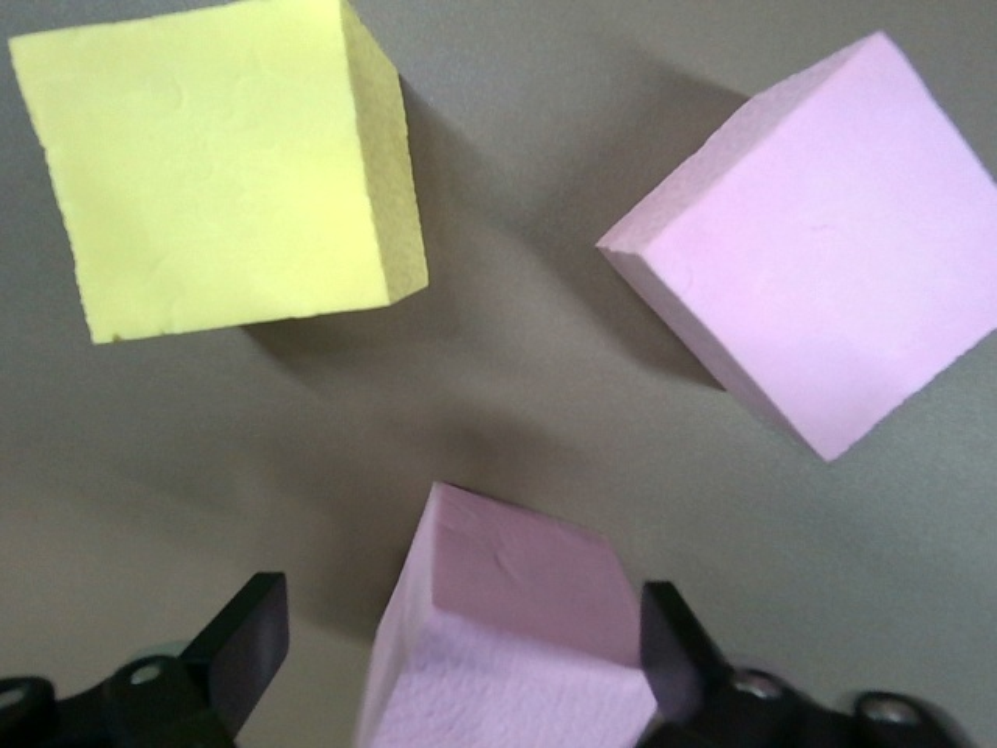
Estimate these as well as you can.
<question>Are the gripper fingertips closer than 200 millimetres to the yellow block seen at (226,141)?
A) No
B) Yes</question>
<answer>B</answer>
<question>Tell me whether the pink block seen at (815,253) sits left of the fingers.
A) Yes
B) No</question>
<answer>B</answer>
